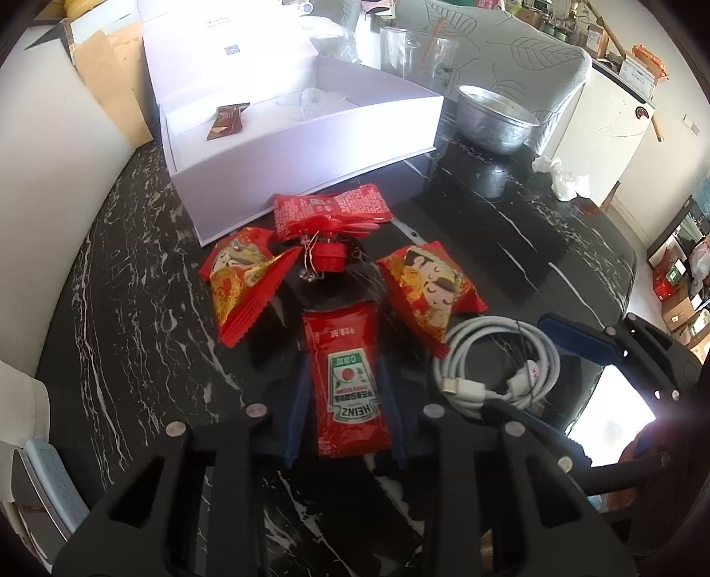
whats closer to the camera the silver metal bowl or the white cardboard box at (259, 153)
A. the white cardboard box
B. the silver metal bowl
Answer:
A.
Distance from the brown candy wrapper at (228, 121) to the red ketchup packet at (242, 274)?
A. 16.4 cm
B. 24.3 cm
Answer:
B.
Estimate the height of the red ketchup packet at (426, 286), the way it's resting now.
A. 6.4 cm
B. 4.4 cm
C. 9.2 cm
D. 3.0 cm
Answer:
D.
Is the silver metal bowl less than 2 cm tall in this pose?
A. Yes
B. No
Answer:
B.
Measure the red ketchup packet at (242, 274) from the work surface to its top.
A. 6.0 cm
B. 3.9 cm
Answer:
B.
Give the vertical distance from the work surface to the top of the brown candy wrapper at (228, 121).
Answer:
1.7 cm.
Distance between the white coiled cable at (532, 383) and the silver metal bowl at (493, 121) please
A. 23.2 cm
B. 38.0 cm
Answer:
A.
